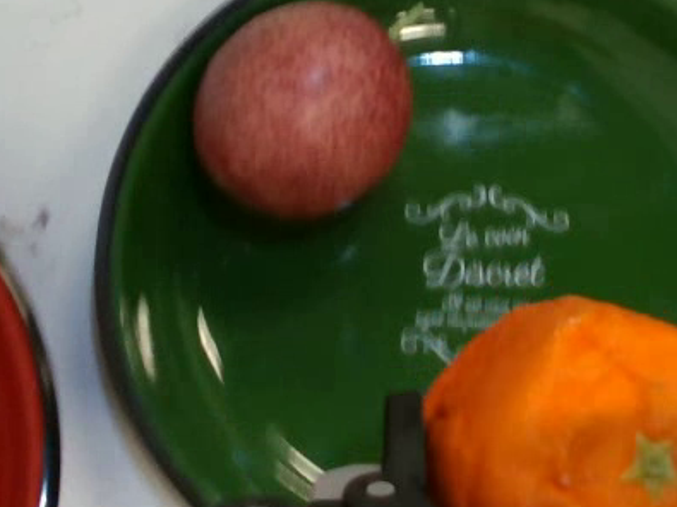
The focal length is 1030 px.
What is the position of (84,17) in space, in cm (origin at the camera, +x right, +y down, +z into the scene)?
(-8.6, -8.0, 35.9)

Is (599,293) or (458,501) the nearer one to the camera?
(458,501)

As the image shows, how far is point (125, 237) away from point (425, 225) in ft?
0.316

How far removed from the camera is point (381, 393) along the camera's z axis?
1.052ft

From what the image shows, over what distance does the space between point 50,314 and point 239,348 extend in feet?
0.195

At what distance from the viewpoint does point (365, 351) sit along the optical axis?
325 millimetres

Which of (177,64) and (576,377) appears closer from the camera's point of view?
(576,377)

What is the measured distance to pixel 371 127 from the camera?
0.300 metres

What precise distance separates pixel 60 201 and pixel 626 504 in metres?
0.237

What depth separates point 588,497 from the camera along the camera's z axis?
0.148 m

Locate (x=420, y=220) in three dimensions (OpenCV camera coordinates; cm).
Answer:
(2.7, -1.1, 33.9)

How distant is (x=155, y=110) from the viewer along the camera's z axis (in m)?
0.311

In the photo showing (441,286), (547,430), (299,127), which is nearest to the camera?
(547,430)

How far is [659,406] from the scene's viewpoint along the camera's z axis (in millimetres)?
155

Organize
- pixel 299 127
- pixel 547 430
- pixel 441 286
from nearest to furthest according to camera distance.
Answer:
1. pixel 547 430
2. pixel 299 127
3. pixel 441 286

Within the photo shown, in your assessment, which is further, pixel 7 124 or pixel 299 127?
pixel 7 124

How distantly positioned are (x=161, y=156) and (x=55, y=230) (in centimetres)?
4.7

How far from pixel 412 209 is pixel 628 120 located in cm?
8.1

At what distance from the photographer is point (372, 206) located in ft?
1.115

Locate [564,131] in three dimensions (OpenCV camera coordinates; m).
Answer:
(0.077, -0.042, 0.350)

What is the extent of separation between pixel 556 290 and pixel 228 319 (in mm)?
105

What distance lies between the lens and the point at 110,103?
1.148ft

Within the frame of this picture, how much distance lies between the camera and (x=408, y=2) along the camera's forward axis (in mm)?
350
